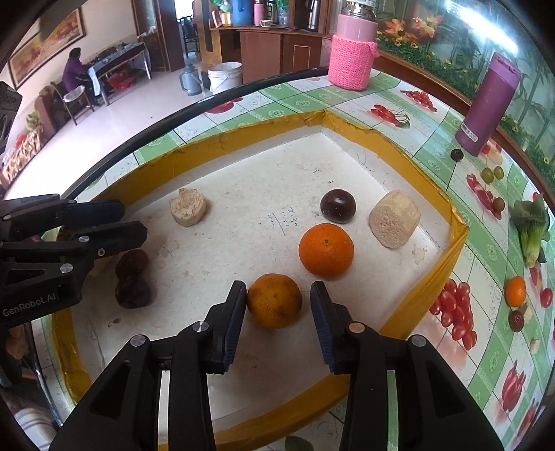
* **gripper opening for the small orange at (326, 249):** 1.3 inches
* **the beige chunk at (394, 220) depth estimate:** 5.3 inches
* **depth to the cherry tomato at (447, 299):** 5.1 inches
